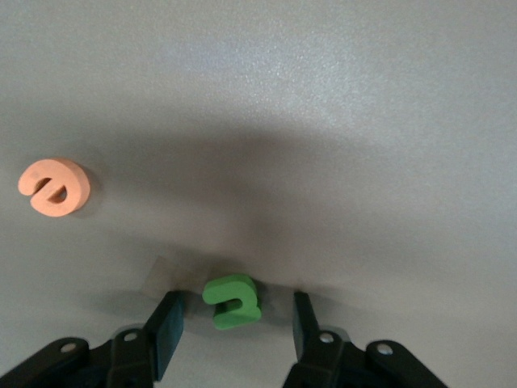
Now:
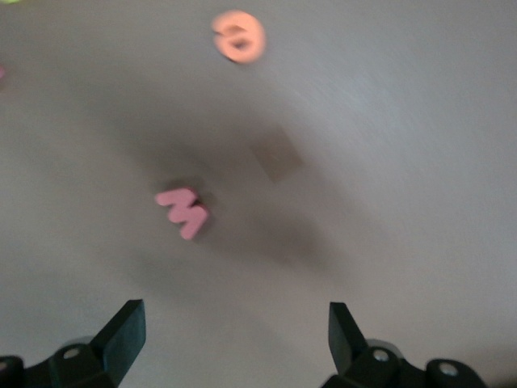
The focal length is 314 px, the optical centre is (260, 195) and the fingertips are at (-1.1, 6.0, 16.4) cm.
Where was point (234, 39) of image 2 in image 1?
[46, 195]
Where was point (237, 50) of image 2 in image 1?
[55, 203]
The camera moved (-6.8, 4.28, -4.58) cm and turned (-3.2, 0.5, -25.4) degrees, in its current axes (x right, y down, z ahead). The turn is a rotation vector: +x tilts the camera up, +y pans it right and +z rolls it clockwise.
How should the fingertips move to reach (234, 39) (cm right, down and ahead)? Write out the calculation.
In image 1: (46, 195)
Lens distortion: small
Corrected for the turn = (46, 195) rotated by (3.2, -0.5, 25.4) degrees = (65, 84)
Parallax in x = 65 − 234 = -169 px
Pixels from centre = 65 − 260 = -195 px
Depth = (focal length × move right − pixels from centre × move ahead) / parallax = (314 × (-6.8) − (-195) × (-4.58)) / (-169) = (-2135.2 − 893.1) / (-169) = -3028.3 / (-169) = 17.9 cm
Right of the camera = (x − centre x) × depth / focal length = (234 − 260) × 17.9 / 314 = -1.5 cm
Down from the camera = (y − centre y) × depth / focal length = (39 − 195) × 17.9 / 314 = -8.9 cm
Offset = (right, down, depth) − fingertips = (-1.5, -8.9, 17.9) − (-1.1, 6.0, 16.4) = (-0.4, -14.9, 1.5) cm
Between the fingers? no
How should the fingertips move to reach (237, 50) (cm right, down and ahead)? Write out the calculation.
In image 1: (55, 203)
Lens distortion: small
Corrected for the turn = (55, 203) rotated by (3.2, -0.5, 25.4) degrees = (70, 95)
Parallax in x = 70 − 237 = -167 px
Pixels from centre = 70 − 260 = -190 px
Depth = (focal length × move right − pixels from centre × move ahead) / parallax = (314 × (-6.8) − (-190) × (-4.58)) / (-167) = (-2135.2 − 870.2) / (-167) = -3005.4 / (-167) = 18.0 cm
Right of the camera = (x − centre x) × depth / focal length = (237 − 260) × 18.0 / 314 = -1.3 cm
Down from the camera = (y − centre y) × depth / focal length = (50 − 195) × 18.0 / 314 = -8.3 cm
Offset = (right, down, depth) − fingertips = (-1.3, -8.3, 18.0) − (-1.1, 6.0, 16.4) = (-0.2, -14.3, 1.6) cm
Between the fingers? no
